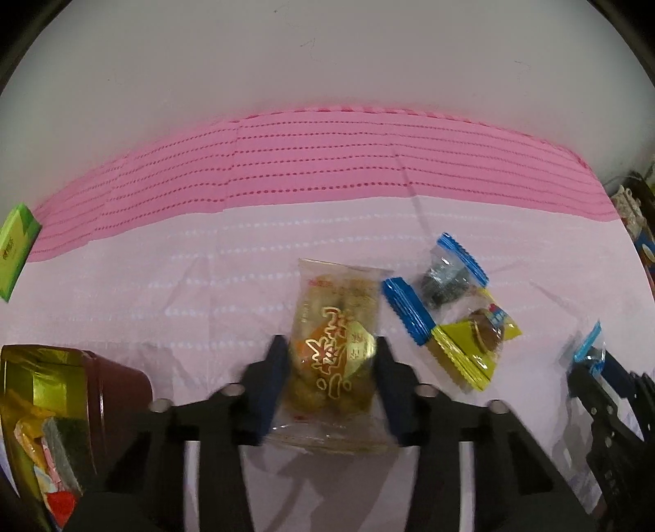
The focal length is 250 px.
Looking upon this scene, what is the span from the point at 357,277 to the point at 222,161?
157 mm

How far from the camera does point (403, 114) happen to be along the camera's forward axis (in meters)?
0.214

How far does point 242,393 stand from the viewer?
7.5 centimetres

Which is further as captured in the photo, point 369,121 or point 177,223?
point 369,121

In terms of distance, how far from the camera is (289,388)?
0.349 feet

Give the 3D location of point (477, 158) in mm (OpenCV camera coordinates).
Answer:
(136, -109, 184)

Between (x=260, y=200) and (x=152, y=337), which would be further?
(x=260, y=200)

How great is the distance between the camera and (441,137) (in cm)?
19.7

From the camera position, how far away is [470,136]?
0.200 metres

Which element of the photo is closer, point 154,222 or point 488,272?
point 488,272

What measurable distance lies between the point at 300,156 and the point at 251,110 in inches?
4.54

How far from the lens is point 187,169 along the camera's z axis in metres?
0.191

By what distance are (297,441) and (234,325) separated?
0.067 metres

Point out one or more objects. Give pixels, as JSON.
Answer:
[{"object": "clear pastry packet", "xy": [334, 352]}]

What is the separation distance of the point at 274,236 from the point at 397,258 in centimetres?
7.4

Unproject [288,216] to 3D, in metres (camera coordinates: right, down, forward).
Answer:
(-0.026, -0.039, 0.158)

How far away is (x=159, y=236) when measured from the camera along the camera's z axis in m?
0.158

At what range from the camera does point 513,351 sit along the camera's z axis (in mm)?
108
